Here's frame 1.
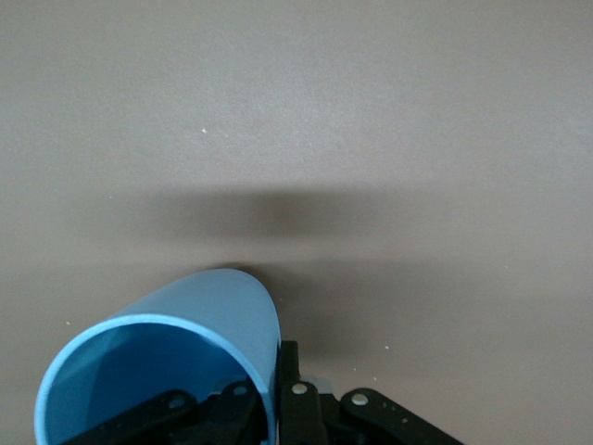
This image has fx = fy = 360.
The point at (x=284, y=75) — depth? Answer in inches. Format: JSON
{"value_in": 8.2}

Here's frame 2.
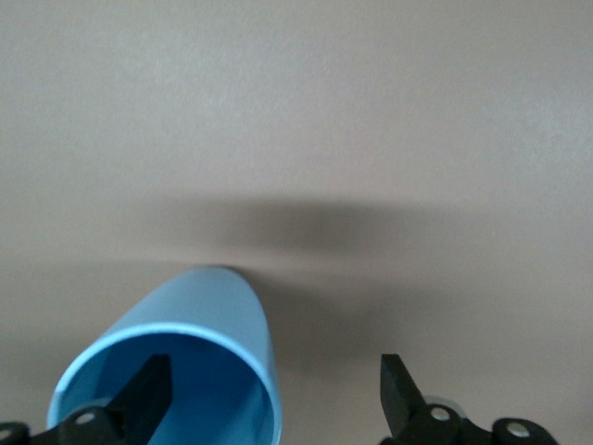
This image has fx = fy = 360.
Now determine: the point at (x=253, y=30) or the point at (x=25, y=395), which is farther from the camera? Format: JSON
{"value": "point at (x=25, y=395)"}

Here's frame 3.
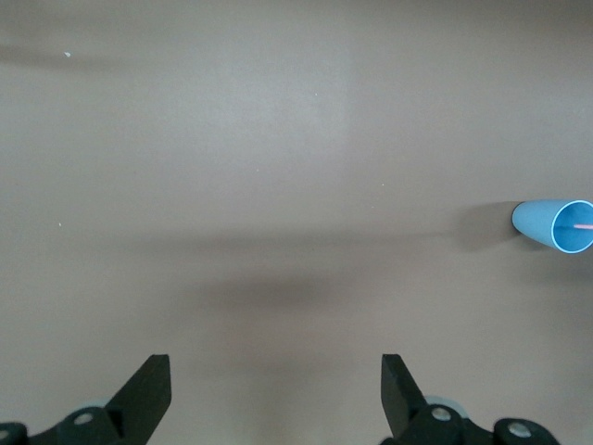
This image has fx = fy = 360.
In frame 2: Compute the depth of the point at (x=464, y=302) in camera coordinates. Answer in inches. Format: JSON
{"value_in": 9.5}

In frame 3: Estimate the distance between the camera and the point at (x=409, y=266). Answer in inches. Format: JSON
{"value_in": 24.2}

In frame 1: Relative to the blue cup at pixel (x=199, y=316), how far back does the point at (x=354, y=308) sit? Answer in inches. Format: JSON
{"value_in": 4.5}

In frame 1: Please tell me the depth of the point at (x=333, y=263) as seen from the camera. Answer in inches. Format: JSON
{"value_in": 9.0}

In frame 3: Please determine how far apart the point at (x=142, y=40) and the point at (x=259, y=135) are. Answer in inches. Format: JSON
{"value_in": 8.4}

